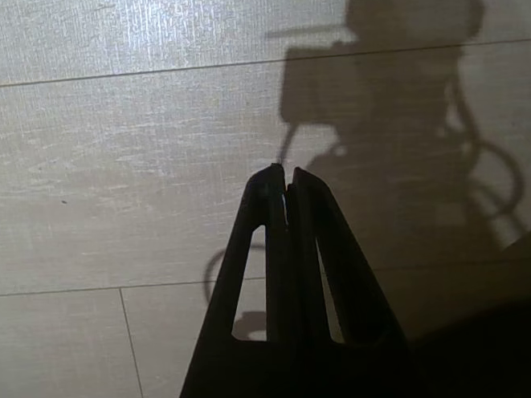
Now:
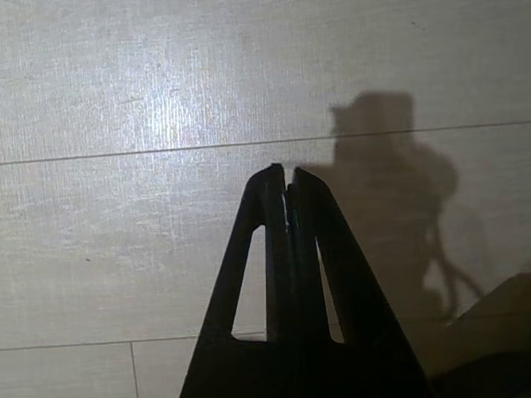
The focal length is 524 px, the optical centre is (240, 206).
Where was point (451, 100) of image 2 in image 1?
[508, 5]
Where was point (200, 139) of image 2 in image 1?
[189, 58]
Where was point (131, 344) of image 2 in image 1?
[120, 290]
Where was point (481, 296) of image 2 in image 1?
[514, 239]
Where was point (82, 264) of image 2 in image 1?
[57, 207]
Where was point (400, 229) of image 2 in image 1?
[428, 166]
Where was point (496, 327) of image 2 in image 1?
[527, 272]
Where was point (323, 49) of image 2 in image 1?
out of view
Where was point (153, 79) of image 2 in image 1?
out of view
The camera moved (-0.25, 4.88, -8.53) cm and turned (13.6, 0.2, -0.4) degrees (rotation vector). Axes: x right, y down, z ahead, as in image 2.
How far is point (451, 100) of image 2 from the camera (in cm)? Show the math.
In image 1: (508, 5)
Lens distortion: small
Corrected for the turn = (508, 5) rotated by (-13.6, -0.2, 0.4) degrees = (491, 140)
Shift in x = 491 − 451 = 40 px
Pixels from centre = 491 − 240 = 251 px
Depth = (focal length × move right − pixels from centre × move ahead) / shift = (524 × (-0.25) − 251 × (-8.53)) / 40 = (-131 − (-2141.03)) / 40 = 2010.03 / 40 = 50.3 cm
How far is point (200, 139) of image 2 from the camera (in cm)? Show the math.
In image 1: (189, 58)
Lens distortion: small
Corrected for the turn = (189, 58) rotated by (-13.6, -0.2, 0.4) degrees = (190, 186)
Shift in y = 186 − 139 = 47 px
Pixels from centre = 186 − 206 = -20 px
Depth = (focal length × move down − pixels from centre × move ahead) / shift = (524 × 4.88 − (-20) × (-8.53)) / 47 = (2557.12 − 170.6) / 47 = 2386.52 / 47 = 50.8 cm
